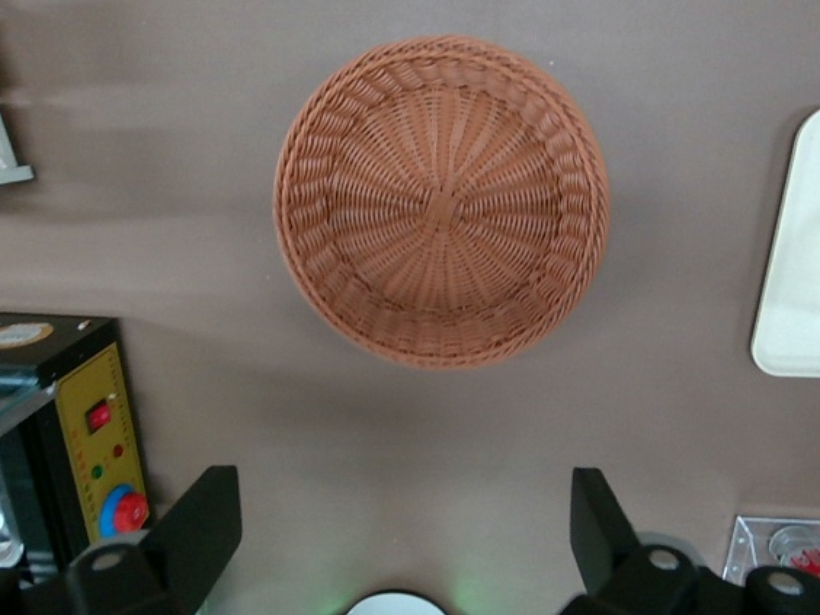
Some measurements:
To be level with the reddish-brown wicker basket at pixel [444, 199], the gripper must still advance 38.5 centimetres.
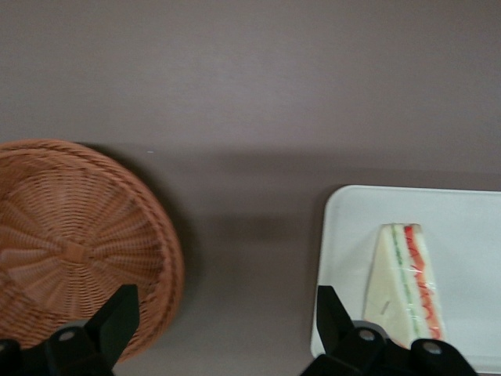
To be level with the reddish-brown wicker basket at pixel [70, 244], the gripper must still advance 22.3 centimetres.
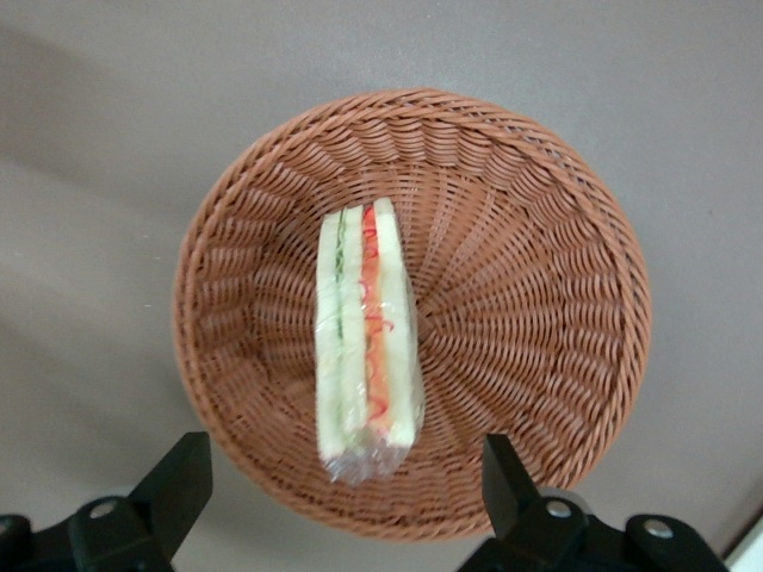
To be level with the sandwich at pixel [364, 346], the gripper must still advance 7.8 centimetres.
